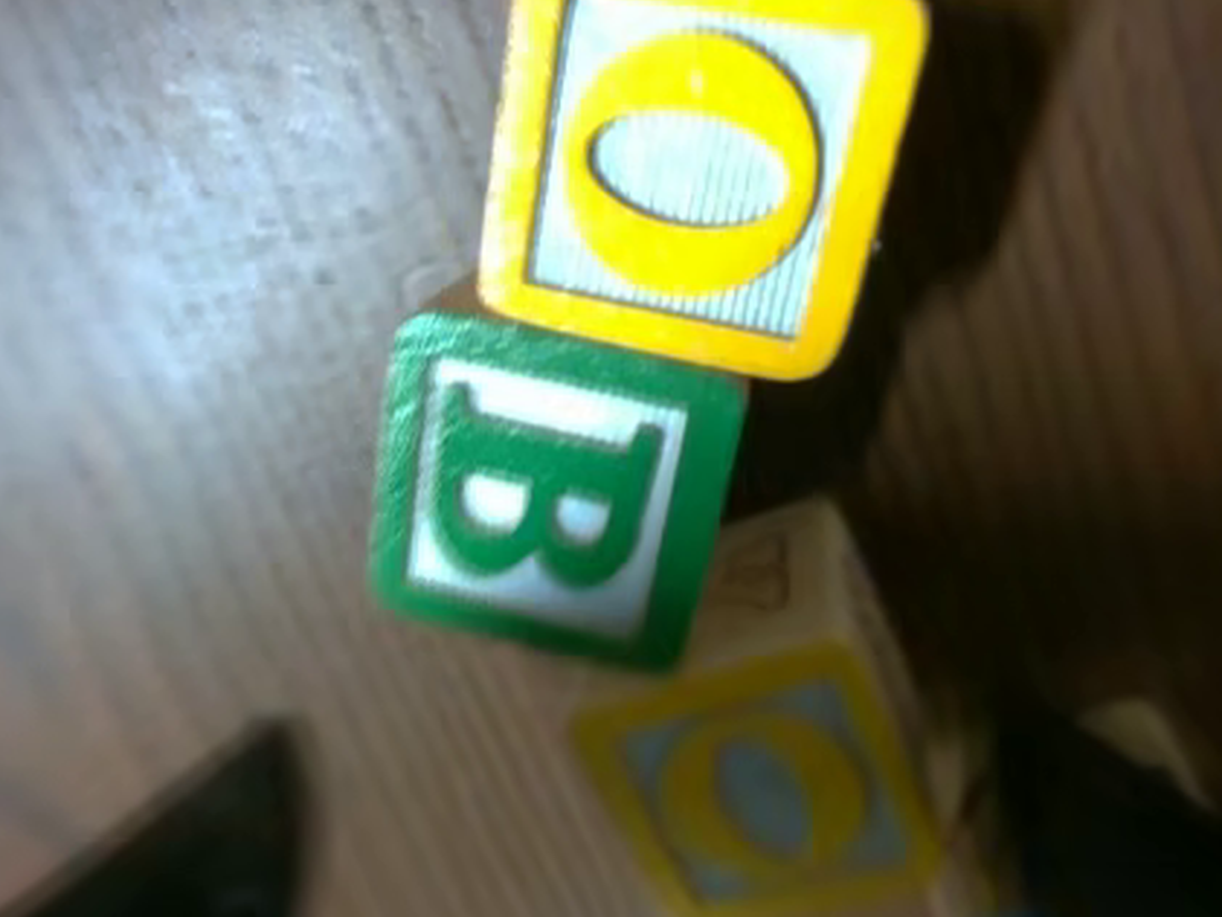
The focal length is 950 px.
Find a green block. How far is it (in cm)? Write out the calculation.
Location: (558, 436)
Opposite edges: (381, 452), (715, 529)
Span in pixels = √((715 − 381)² + (529 − 452)²) = 343 px
True span ≈ 3.0 cm
Distance from the camera = focal length × true span ÷ span in pixels = 950 × 3.0 ÷ 343 = 8.3 cm
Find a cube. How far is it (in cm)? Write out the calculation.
Location: (715, 62)
Opposite edges: (501, 121), (887, 188)
Span in pixels = √((887 − 501)² + (188 − 121)²) = 392 px
True span ≈ 2.9 cm
Distance from the camera = focal length × true span ÷ span in pixels = 950 × 2.9 ÷ 392 = 7.0 cm
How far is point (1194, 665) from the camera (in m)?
0.107
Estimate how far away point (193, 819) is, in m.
0.073
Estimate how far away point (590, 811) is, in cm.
12.9
